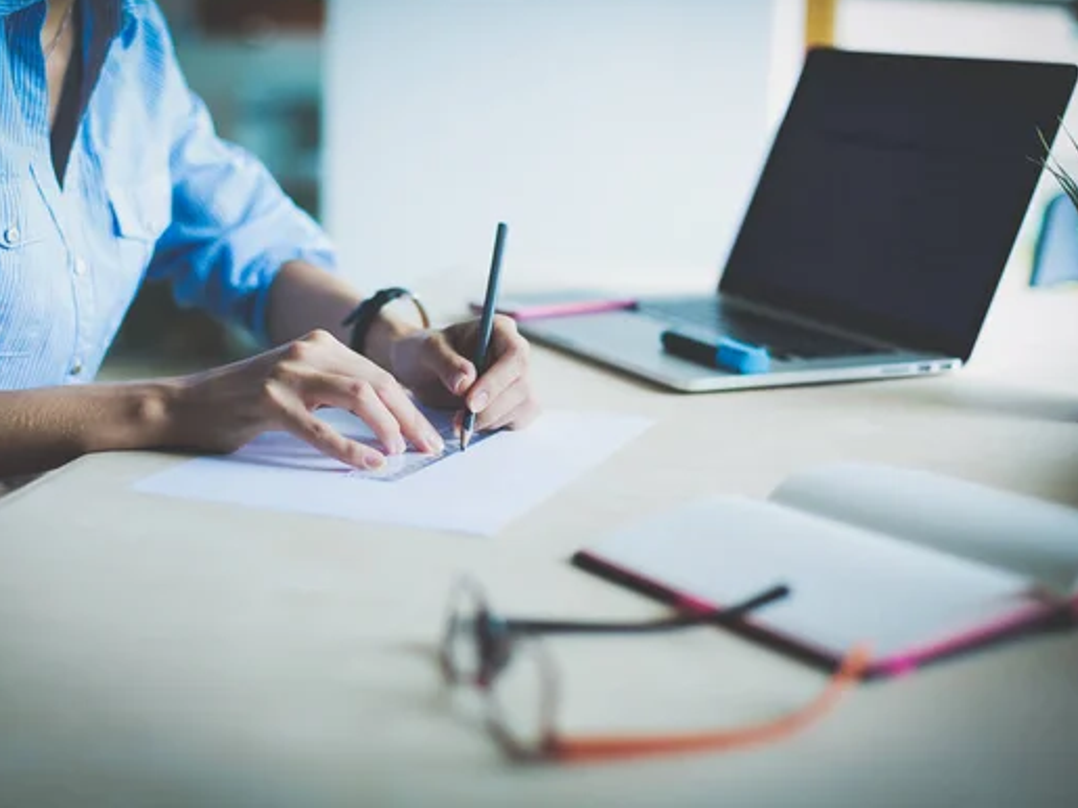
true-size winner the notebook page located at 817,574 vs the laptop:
the laptop
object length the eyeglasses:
0.2 m
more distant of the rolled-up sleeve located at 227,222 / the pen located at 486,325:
the rolled-up sleeve
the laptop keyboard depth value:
1.4 m
